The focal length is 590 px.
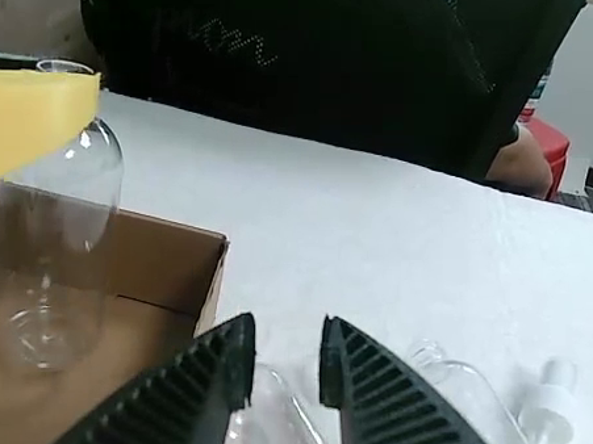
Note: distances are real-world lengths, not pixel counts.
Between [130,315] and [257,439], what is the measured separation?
0.087 meters

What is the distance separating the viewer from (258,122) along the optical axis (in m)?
0.640

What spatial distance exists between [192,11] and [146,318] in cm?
38.1

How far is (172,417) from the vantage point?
9.8 cm

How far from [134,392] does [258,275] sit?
0.755ft

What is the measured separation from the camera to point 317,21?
541 mm

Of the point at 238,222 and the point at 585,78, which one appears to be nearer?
the point at 238,222

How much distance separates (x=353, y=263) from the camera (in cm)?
36.1

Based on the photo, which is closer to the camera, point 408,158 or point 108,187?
point 108,187

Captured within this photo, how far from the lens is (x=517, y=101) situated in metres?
0.586

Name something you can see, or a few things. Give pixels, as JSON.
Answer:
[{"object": "clear bottle", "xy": [55, 242]}]

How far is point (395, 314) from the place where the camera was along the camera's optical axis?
1.088 ft

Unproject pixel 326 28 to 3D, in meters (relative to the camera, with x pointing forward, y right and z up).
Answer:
(0.544, 0.027, 0.176)

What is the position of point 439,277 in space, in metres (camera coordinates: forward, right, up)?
(0.366, 0.089, -0.035)

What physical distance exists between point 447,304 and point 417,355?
5.1 centimetres

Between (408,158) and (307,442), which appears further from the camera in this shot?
(408,158)

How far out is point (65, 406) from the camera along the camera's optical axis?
0.239m

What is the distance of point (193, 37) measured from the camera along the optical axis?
596mm
